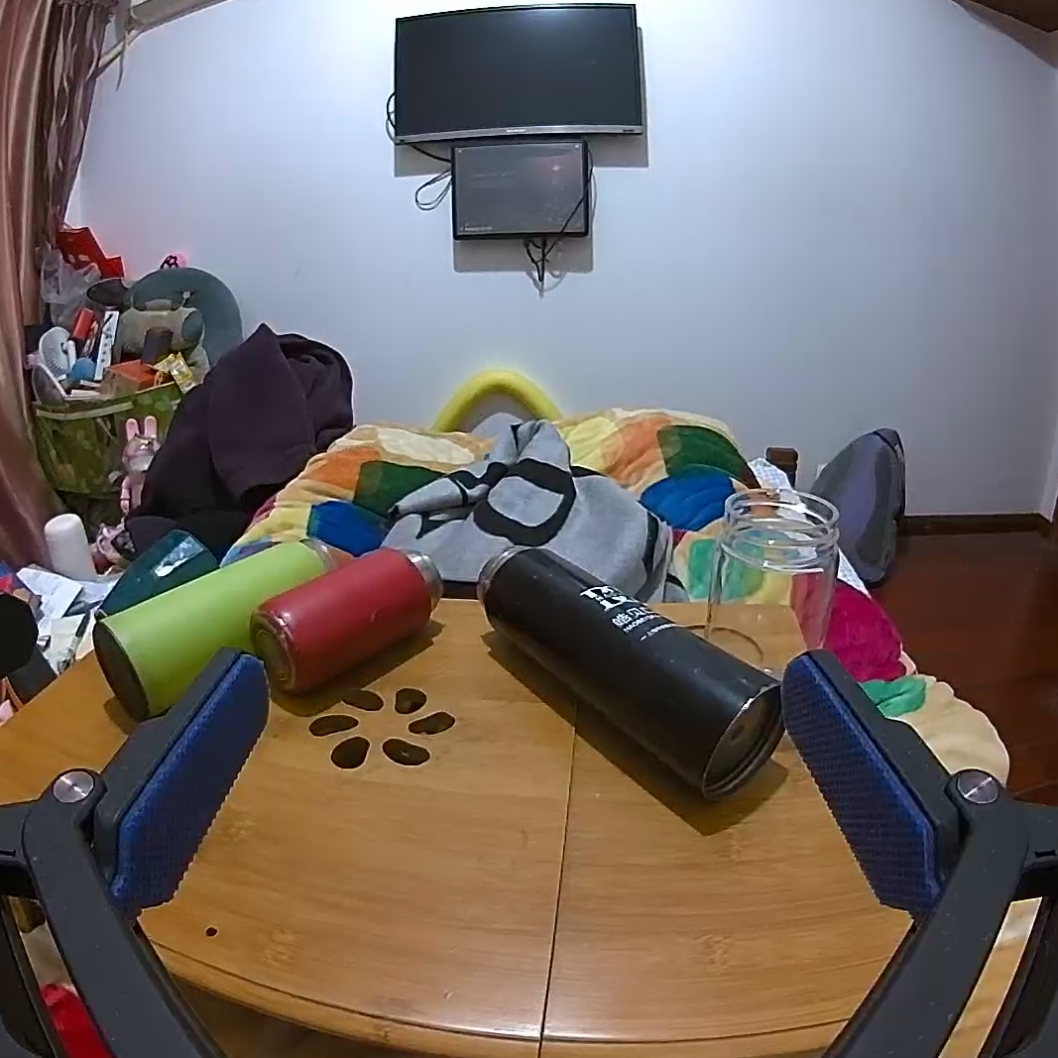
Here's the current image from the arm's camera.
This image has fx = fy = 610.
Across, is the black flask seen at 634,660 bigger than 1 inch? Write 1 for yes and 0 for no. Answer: 1
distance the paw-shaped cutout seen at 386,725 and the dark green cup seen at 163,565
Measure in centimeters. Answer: Roughly 20.0 centimeters.
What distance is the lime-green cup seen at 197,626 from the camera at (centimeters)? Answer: Roughly 32.6 centimeters.
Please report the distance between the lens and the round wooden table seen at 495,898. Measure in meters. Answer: The depth is 0.208 meters.
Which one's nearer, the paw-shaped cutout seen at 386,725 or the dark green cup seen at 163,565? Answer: Going with the paw-shaped cutout.
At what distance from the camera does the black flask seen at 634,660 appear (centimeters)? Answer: It's roughly 28.5 centimeters from the lens.
